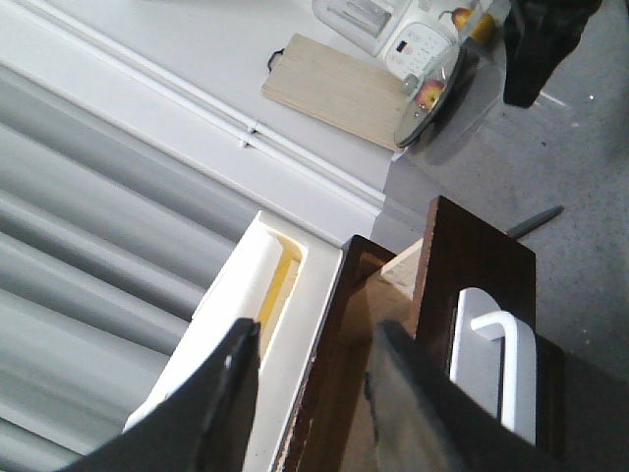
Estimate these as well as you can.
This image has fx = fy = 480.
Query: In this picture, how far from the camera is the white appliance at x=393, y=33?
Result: 1165 millimeters
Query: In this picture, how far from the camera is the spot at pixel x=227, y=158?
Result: 1051 millimeters
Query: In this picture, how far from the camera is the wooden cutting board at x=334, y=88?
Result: 1264 millimeters
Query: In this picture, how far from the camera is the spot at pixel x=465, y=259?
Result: 285 millimeters
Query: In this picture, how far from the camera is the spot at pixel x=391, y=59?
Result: 1198 millimeters
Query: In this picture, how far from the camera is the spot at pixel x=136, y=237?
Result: 907 millimeters
